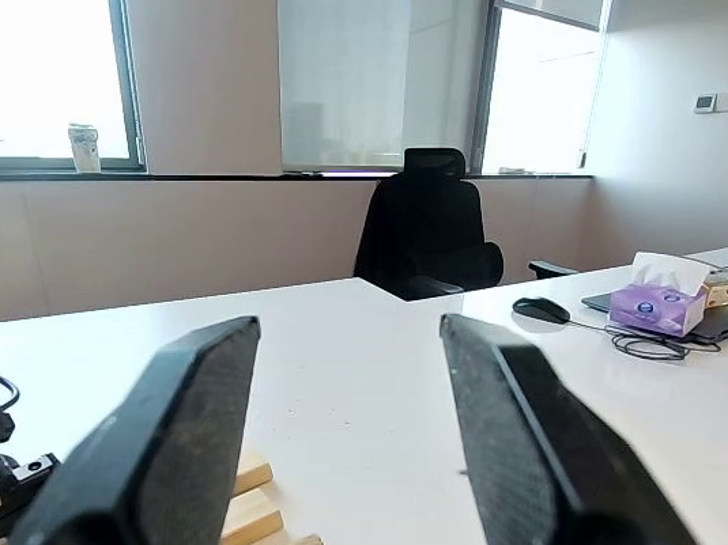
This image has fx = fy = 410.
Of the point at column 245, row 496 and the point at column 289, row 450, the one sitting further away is the point at column 289, row 450.
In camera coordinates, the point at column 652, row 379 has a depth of 55.9 cm.
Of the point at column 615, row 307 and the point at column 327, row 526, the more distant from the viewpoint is the point at column 615, row 307.
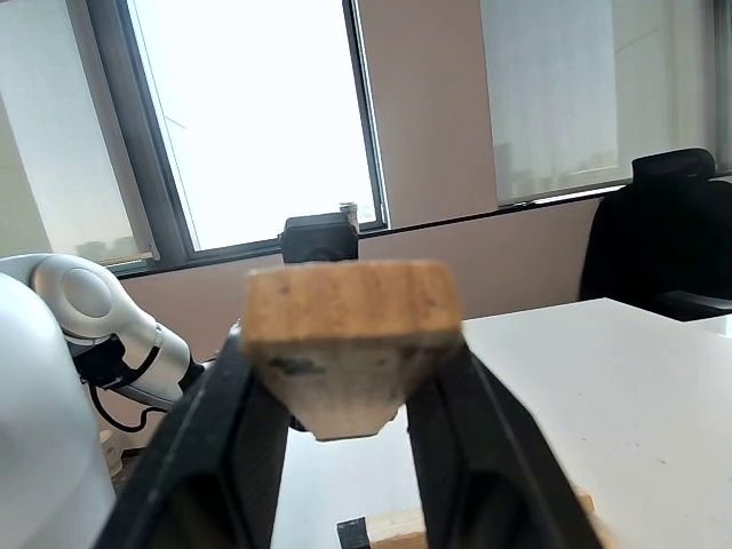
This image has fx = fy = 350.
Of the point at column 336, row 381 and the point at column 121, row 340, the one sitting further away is the point at column 121, row 340.
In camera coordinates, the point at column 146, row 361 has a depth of 31.6 cm.
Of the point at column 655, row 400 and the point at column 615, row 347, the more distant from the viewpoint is the point at column 615, row 347.
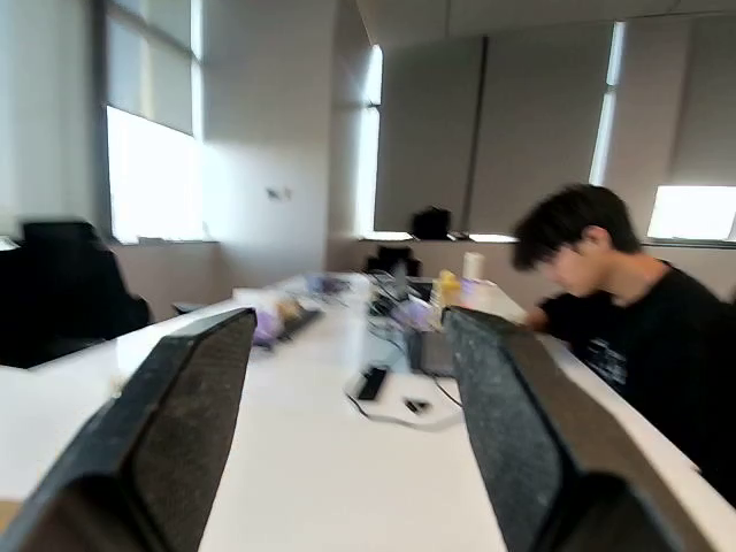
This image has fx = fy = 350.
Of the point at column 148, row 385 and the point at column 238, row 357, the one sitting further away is the point at column 238, row 357.
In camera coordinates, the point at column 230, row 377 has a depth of 8.4 cm.
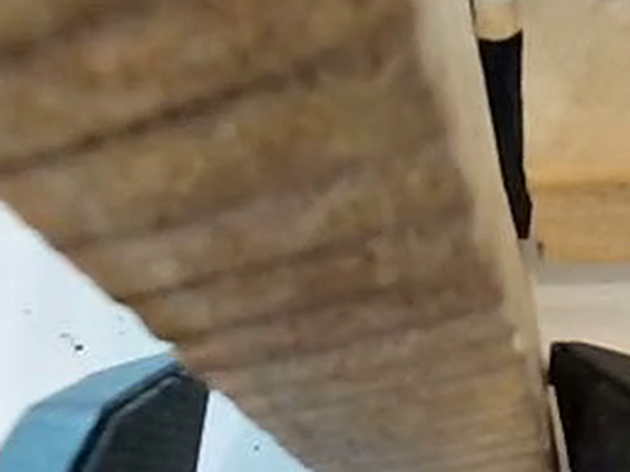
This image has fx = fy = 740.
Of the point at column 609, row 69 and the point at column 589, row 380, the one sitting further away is the point at column 609, row 69.
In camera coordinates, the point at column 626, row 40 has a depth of 10.6 cm.
